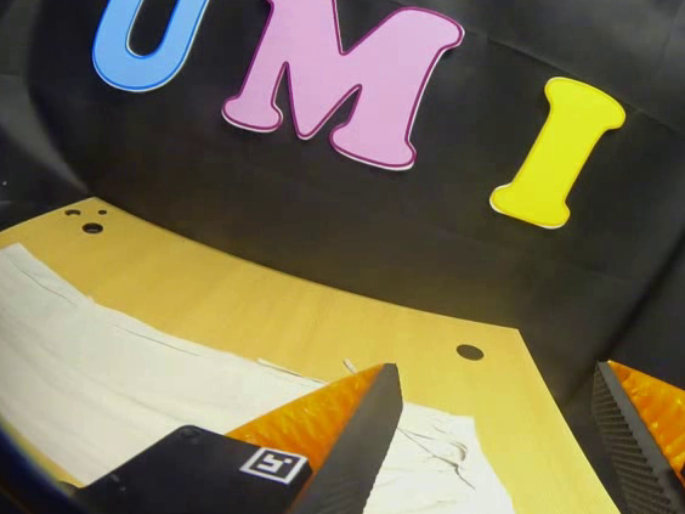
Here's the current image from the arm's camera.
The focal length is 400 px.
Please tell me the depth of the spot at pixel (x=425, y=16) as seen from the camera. Maybe 0.570 m.
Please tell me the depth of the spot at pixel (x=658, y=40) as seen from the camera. Maybe 0.469 m.
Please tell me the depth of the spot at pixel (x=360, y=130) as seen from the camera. Maybe 0.688 m.
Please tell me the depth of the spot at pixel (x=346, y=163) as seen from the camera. Maybe 0.727 m.
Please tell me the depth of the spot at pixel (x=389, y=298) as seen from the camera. Maybe 0.868 m.
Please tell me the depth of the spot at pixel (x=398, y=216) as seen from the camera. Maybe 0.763 m.
